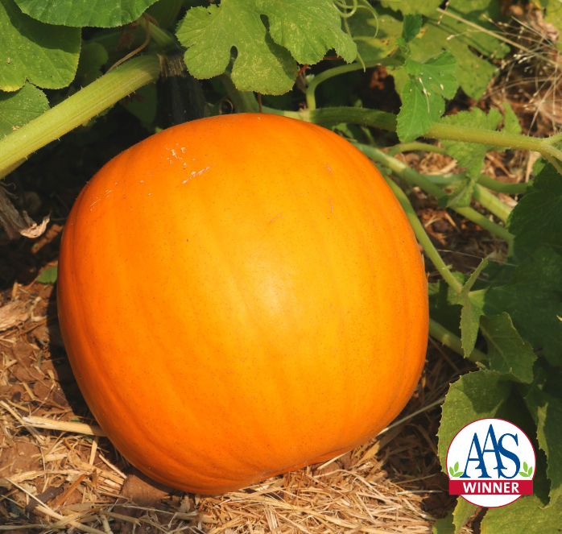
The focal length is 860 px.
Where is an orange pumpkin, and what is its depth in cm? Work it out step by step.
Location: (241, 300)
Endpoints: (192, 490), (286, 120)
Apparent span = √((286 − 192)² + (490 − 120)²) = 382 px
True span ≈ 26.7 cm
Depth = focal length × true span / apparent span = 860 × 26.7 / 382 = 60.1 cm
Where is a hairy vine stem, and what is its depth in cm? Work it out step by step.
Location: (431, 189)
Endpoints: (354, 142), (512, 239)
Apparent span = √((512 − 354)² + (239 − 142)²) = 185 px
True span ≈ 17.7 cm
Depth = focal length × true span / apparent span = 860 × 17.7 / 185 = 82.3 cm
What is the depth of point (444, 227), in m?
0.922
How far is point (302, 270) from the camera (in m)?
0.590
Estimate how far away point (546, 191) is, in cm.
71.4
